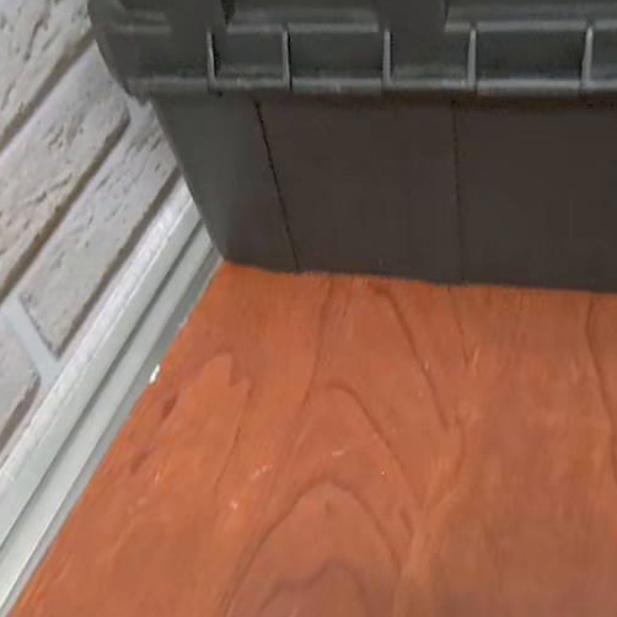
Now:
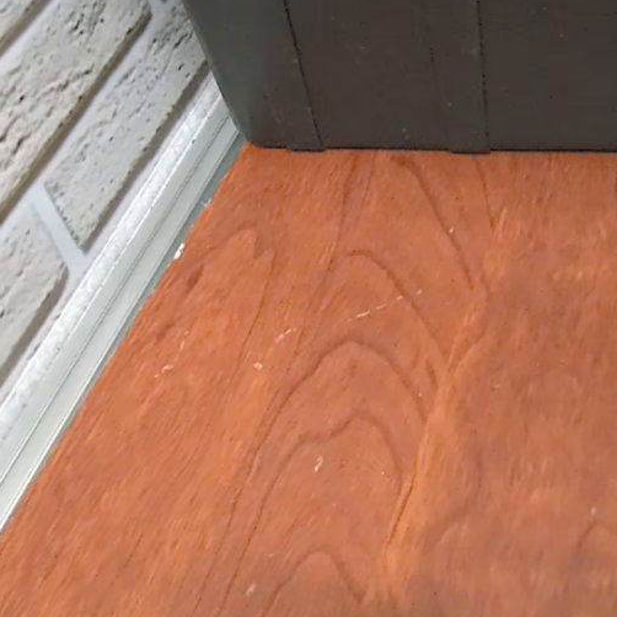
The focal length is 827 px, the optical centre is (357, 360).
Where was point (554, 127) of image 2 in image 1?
[528, 266]
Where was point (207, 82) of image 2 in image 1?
[182, 183]
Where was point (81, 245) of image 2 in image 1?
[54, 351]
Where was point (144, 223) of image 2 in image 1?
[118, 322]
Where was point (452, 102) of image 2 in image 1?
[429, 239]
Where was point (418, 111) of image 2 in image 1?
[395, 244]
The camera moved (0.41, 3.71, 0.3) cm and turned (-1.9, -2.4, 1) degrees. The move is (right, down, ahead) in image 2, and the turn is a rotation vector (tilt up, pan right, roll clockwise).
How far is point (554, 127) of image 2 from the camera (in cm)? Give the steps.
Match in image 1: (528, 266)
Lens distortion: small, but non-square pixels can throw off triangulation
Depth: about 31.7 cm
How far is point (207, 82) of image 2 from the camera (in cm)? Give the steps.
Match in image 1: (182, 183)
Lens distortion: small, but non-square pixels can throw off triangulation
Depth: about 46.8 cm
